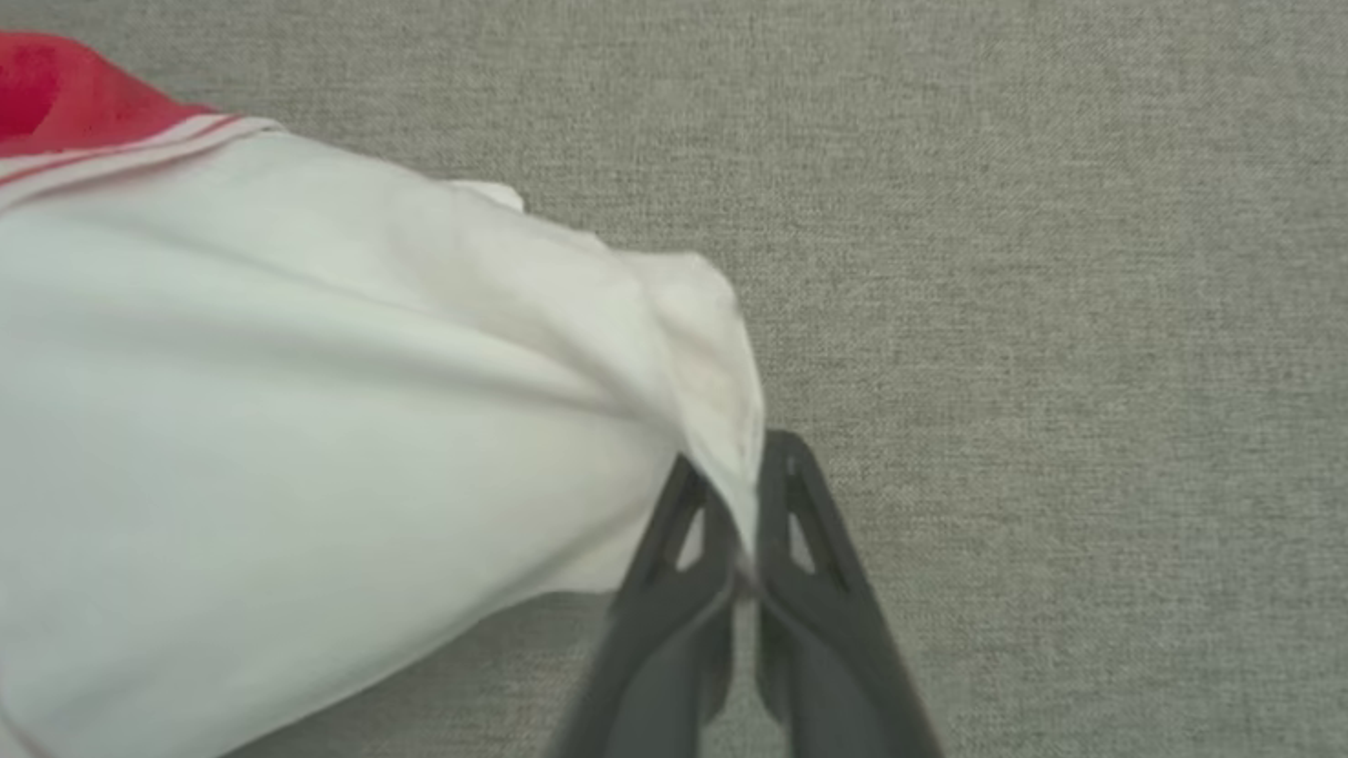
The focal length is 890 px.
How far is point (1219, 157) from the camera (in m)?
0.186
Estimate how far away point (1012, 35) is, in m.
0.194
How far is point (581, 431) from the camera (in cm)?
10.3
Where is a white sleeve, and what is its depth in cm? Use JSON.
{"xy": [326, 393], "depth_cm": 10.4}
